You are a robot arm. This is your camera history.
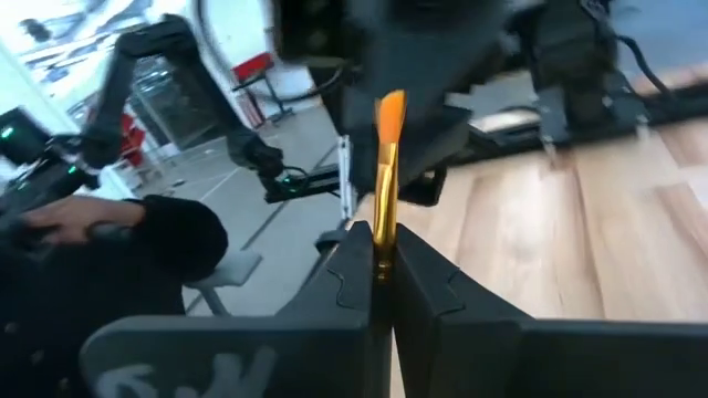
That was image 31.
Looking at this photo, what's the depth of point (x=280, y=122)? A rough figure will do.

Somewhere near 5396 millimeters.

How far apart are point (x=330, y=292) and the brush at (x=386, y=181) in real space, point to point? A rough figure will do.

Approximately 38 millimeters.

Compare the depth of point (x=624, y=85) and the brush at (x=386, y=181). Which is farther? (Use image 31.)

It's point (x=624, y=85).

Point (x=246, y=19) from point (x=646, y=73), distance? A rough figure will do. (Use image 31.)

I get 5072 millimeters.

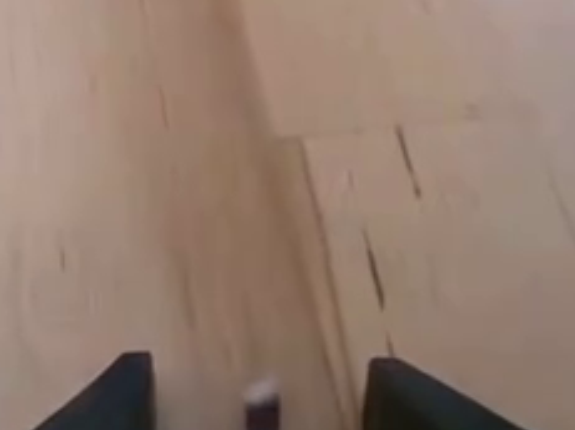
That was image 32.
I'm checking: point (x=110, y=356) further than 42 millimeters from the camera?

Yep

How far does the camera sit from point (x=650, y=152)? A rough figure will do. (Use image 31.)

About 423 millimeters from the camera.

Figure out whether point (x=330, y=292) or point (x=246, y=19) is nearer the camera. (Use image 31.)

Point (x=330, y=292) is in front.

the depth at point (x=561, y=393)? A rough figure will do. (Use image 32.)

111 millimeters, roughly.

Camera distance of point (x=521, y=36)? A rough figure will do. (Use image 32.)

The depth is 143 millimeters.

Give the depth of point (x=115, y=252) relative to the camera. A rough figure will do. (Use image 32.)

Looks like 113 millimeters.

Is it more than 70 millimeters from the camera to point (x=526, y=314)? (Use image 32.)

Yep

